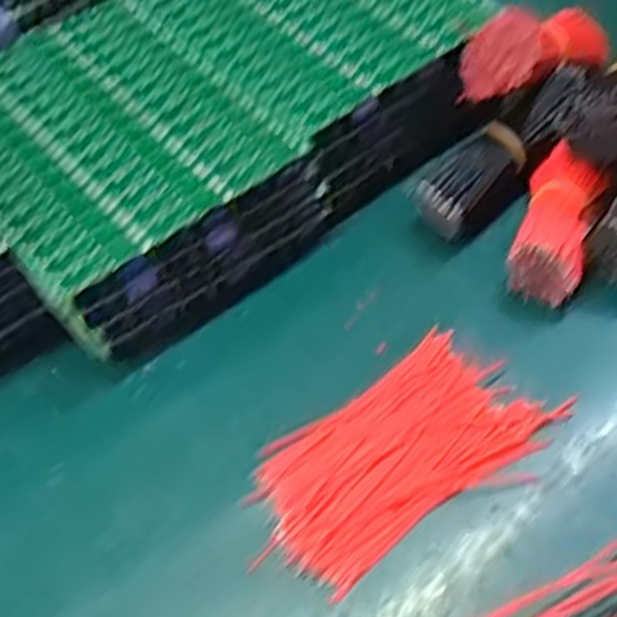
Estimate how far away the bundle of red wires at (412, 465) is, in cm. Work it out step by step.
Edges: (259, 559), (573, 398)
Physical span ≈ 13.8 cm
Apparent span = √((573 - 259)² + (559 - 398)²) = 353 px
Focal length ≈ 880 px
Distance = focal length · physical span / apparent span = 880 · 13.8 / 353 = 34.4 cm
